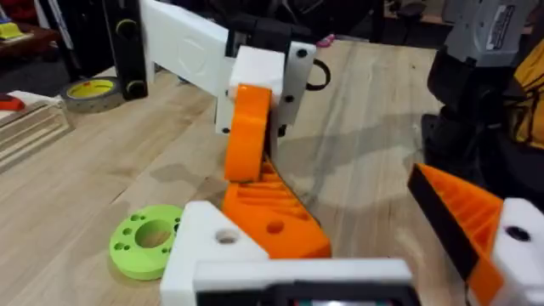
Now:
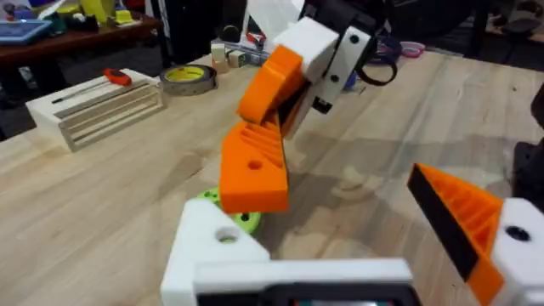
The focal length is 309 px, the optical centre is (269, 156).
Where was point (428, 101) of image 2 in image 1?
[344, 87]
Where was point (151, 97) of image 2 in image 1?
[53, 119]
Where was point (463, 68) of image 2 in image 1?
[370, 52]
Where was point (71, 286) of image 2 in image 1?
out of view
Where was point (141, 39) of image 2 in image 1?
[39, 53]
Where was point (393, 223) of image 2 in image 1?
[328, 210]
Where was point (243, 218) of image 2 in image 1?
hidden
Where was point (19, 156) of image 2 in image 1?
out of view
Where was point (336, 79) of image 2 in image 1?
moved
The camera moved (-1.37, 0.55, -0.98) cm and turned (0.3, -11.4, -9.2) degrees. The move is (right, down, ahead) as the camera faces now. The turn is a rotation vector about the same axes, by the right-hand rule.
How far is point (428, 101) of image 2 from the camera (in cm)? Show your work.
In image 1: (344, 87)
Lens distortion: small
Corrected for the turn = (344, 87) rotated by (-0.3, 11.4, 9.2) degrees = (424, 103)
Disparity in x = 424 - 428 = -4 px, too small to triangulate
Depth ≈ 61.9 cm
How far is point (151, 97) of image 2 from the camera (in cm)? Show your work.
In image 1: (53, 119)
Lens distortion: small
Corrected for the turn = (53, 119) rotated by (-0.3, 11.4, 9.2) degrees = (142, 99)
Disparity in x = 142 - 151 = -9 px, too small to triangulate
Depth ≈ 57.1 cm
